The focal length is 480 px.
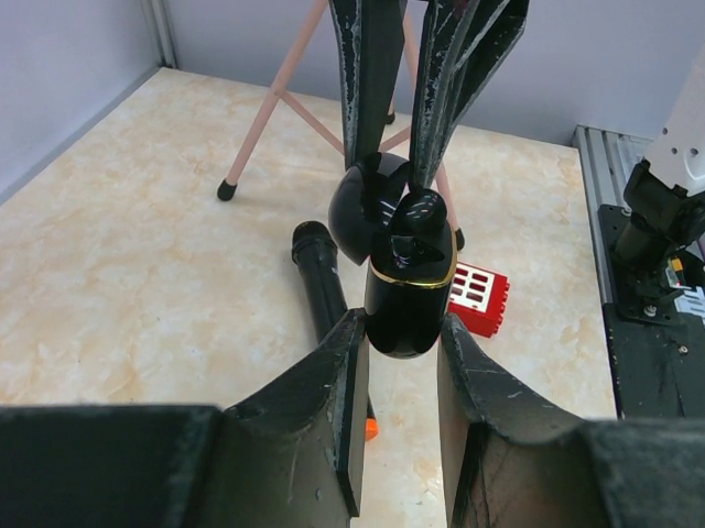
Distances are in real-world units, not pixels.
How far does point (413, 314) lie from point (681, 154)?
431 millimetres

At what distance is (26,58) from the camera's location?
0.627m

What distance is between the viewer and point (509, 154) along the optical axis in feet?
2.356

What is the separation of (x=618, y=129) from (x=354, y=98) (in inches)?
31.13

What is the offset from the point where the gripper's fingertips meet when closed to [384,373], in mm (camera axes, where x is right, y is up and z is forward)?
(17, -86, 311)

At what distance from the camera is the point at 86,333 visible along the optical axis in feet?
1.567

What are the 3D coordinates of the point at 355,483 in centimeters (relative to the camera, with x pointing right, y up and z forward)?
(0.1, -5.0, 10.8)

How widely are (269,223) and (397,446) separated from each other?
0.307m

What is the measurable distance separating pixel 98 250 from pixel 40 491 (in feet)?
1.900

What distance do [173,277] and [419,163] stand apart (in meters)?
0.444

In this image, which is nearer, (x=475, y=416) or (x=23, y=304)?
(x=475, y=416)

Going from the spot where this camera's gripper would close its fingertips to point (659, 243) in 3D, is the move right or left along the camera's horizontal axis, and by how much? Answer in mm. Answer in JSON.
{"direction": "right", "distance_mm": 330}

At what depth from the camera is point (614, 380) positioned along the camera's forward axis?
1.505ft

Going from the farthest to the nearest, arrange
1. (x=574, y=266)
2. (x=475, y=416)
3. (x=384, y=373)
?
(x=574, y=266) → (x=384, y=373) → (x=475, y=416)

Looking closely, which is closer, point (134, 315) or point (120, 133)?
point (134, 315)

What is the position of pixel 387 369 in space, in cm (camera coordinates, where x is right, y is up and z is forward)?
(3.4, -10.2, 46.2)

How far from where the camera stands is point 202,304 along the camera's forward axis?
0.506 meters

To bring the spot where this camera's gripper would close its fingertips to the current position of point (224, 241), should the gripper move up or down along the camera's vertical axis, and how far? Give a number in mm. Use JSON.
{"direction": "up", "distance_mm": 45}

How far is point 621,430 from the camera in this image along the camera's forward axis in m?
0.031

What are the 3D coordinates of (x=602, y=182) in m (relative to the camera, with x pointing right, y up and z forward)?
(0.375, 0.124, 0.679)

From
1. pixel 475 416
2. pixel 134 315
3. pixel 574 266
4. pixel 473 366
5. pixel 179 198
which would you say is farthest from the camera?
pixel 179 198

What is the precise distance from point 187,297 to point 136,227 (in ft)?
0.422

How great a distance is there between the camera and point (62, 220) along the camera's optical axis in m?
0.579

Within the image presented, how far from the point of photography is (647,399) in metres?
0.439

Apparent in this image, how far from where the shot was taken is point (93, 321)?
487mm

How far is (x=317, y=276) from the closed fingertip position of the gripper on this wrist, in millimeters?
344

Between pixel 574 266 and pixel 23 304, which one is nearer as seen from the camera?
pixel 23 304
